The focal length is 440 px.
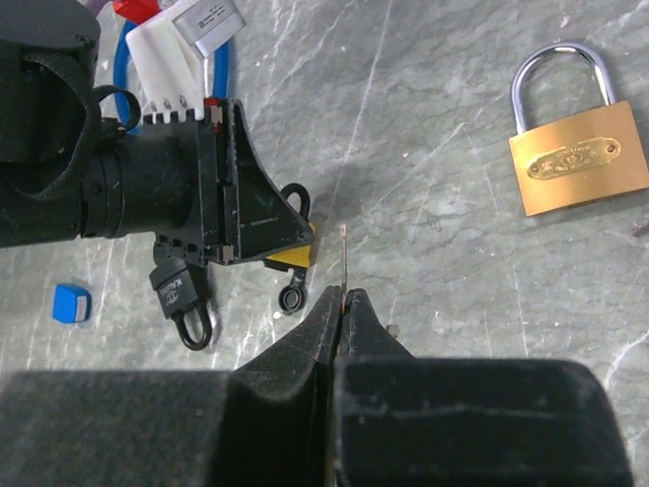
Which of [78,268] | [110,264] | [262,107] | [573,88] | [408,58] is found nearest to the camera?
[573,88]

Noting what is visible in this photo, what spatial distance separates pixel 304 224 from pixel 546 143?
0.172 metres

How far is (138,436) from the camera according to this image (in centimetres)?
3.2

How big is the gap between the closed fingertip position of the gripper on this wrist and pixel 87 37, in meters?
0.145

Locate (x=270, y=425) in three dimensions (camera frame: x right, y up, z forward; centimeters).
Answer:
(-0.6, -1.9, 4.6)

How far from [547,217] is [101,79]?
0.540 metres

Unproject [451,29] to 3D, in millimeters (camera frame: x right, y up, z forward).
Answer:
(89, 150, 300)

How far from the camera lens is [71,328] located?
0.578m

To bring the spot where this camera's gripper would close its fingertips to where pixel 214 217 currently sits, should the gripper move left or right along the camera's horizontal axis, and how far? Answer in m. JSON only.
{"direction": "left", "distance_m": 0.071}

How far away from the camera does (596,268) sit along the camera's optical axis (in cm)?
24.2

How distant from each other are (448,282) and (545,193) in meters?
0.086

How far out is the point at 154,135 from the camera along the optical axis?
0.829ft

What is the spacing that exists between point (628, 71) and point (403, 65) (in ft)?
0.485

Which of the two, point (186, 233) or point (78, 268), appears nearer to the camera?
point (186, 233)

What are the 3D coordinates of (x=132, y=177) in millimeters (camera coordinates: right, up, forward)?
(-99, 34, 236)

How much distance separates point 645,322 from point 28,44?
31.3 cm

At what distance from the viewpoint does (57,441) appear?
3.2 centimetres

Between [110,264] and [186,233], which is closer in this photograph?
[186,233]

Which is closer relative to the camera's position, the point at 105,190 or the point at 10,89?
the point at 10,89

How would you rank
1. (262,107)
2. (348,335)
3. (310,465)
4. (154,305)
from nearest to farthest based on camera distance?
(310,465), (348,335), (262,107), (154,305)

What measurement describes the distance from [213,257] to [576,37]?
0.843 ft

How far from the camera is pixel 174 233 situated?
281 millimetres

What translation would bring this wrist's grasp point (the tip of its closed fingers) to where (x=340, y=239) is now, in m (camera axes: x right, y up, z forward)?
(0.005, 0.021, 0.198)

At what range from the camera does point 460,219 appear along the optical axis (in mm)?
291

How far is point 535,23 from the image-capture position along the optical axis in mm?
267

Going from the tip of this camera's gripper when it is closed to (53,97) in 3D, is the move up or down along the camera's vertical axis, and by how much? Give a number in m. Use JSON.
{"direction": "up", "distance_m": 0.077}

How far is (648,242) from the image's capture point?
22.8 cm
